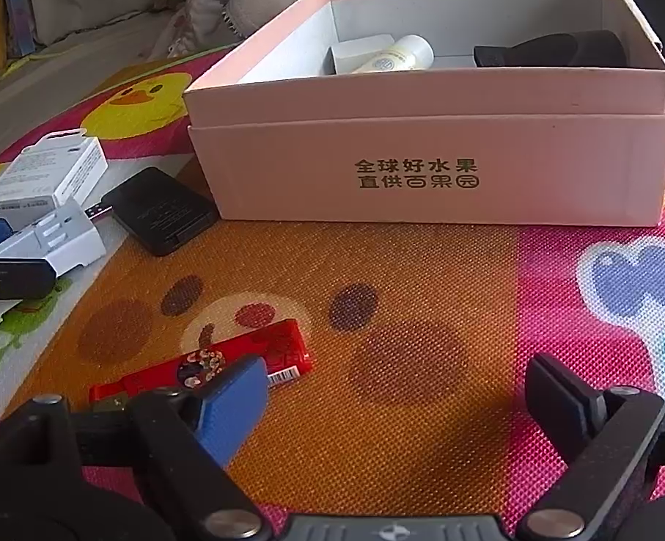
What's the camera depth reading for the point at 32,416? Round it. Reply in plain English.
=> Depth: 8 cm.
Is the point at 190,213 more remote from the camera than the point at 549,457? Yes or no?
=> Yes.
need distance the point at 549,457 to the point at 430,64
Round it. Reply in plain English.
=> It's about 27 cm.
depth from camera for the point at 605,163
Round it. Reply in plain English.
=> Maybe 18 cm.
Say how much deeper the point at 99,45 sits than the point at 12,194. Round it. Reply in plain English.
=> Just about 67 cm.
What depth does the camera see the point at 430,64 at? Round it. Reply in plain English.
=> 33 cm.
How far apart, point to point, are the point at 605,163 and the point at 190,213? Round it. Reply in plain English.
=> Around 19 cm, point to point.
